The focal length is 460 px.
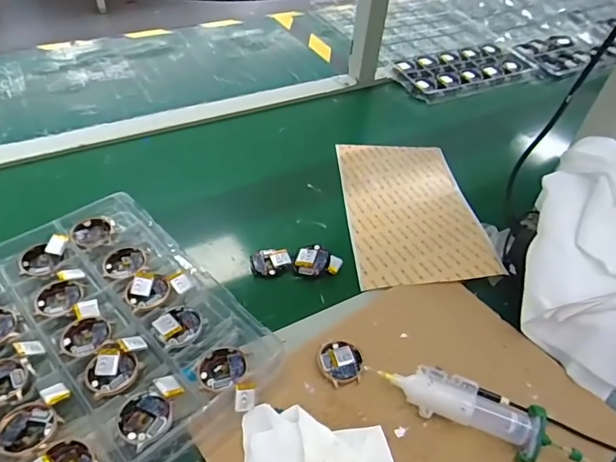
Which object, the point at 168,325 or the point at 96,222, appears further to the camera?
the point at 96,222

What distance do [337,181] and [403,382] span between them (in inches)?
13.23

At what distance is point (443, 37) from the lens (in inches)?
41.41

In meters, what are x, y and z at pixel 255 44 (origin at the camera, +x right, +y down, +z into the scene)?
(-0.104, -0.372, 0.963)

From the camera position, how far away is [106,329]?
0.440m

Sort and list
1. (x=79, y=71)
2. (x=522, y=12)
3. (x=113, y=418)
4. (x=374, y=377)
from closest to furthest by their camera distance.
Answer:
1. (x=113, y=418)
2. (x=374, y=377)
3. (x=79, y=71)
4. (x=522, y=12)

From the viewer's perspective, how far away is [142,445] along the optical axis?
35.3 centimetres

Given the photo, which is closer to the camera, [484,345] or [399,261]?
[484,345]

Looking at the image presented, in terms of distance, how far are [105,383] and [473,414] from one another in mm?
320

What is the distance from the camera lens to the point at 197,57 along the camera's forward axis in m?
0.899

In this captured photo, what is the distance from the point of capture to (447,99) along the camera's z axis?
2.884ft

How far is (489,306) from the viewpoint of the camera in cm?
50.6

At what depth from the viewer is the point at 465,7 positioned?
1.195 m

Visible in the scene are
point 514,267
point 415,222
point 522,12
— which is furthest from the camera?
point 522,12

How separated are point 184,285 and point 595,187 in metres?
0.429

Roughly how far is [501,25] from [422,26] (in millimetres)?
202

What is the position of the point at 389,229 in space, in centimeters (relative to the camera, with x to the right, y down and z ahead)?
(10.6, 0.0, 60.1)

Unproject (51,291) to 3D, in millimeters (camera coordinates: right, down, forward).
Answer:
(-259, 62, 472)

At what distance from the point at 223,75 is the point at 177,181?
30.5 centimetres

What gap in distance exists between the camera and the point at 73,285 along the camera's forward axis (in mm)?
477

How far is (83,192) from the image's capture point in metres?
0.641

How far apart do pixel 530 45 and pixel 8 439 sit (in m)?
1.168

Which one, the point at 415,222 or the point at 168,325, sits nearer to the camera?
the point at 168,325
